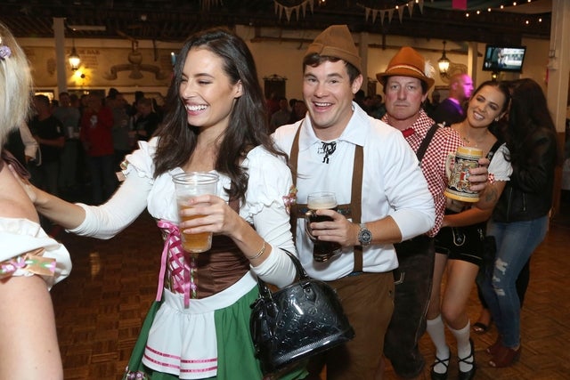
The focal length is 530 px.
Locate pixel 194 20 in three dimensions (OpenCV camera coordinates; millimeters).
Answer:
(-1939, -3630, 11406)

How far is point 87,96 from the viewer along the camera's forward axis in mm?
8180

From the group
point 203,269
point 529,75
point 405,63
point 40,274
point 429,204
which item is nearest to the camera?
point 40,274

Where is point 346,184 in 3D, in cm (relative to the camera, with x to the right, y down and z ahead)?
(25, -2, 215)

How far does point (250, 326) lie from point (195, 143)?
669 mm

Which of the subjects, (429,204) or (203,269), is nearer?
(203,269)

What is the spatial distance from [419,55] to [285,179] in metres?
1.57

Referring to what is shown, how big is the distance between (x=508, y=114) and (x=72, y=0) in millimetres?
9126

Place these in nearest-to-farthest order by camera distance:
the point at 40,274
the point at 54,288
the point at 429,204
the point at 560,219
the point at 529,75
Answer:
1. the point at 40,274
2. the point at 429,204
3. the point at 54,288
4. the point at 560,219
5. the point at 529,75

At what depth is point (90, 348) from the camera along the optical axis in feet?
11.8

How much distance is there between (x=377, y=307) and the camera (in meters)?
2.21

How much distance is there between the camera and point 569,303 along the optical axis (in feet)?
14.2

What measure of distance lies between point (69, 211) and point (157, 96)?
15951 mm

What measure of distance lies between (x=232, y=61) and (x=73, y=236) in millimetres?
5654

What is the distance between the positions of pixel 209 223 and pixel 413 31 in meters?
12.9

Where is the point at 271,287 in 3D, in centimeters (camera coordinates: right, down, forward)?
(-5, 32, 176)

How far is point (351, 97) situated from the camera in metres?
2.24

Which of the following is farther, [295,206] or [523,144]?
[523,144]

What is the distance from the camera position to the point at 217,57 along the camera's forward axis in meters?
1.69

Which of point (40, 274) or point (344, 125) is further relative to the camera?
point (344, 125)

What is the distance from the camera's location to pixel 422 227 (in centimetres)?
211

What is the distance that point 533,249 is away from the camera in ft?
11.1

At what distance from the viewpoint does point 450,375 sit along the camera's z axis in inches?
128
